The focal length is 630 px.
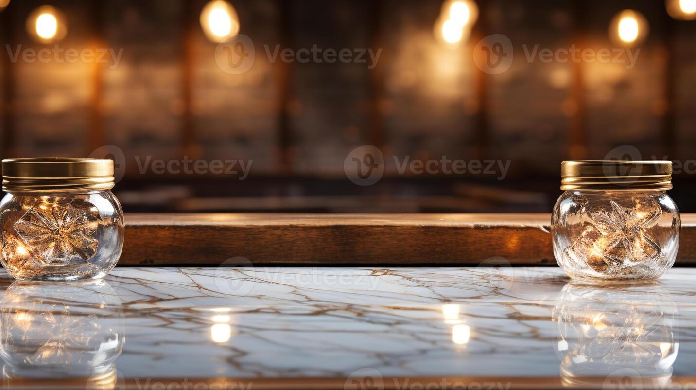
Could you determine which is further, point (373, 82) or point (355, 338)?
point (373, 82)

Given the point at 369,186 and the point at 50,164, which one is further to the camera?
the point at 369,186

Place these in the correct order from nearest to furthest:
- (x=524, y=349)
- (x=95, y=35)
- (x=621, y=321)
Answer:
(x=524, y=349), (x=621, y=321), (x=95, y=35)

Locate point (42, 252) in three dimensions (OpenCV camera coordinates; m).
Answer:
(-0.48, 0.09, 0.98)

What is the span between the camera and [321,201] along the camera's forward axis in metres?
5.43

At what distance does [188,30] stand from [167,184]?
4.29ft

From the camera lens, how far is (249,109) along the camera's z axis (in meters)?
5.30

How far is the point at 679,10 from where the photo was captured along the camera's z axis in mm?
4949

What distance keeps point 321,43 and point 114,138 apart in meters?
1.91

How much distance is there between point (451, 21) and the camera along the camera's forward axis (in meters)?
5.04

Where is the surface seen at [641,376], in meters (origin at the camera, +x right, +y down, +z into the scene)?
(0.26, 0.16, 0.56)

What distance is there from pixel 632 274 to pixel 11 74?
540 cm

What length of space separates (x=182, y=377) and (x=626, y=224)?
0.74 meters

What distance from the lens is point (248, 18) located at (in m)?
5.24

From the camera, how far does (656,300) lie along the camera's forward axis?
897 mm

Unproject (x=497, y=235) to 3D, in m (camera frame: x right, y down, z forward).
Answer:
(0.29, 0.08, 1.24)

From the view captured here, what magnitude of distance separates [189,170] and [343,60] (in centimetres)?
160

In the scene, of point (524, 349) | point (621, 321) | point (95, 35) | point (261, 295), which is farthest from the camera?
point (95, 35)

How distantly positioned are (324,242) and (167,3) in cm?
458

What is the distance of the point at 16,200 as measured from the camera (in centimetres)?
98

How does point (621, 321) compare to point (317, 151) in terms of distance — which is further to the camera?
point (317, 151)

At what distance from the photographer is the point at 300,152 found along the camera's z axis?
17.6 feet

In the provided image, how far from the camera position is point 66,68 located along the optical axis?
5.21m
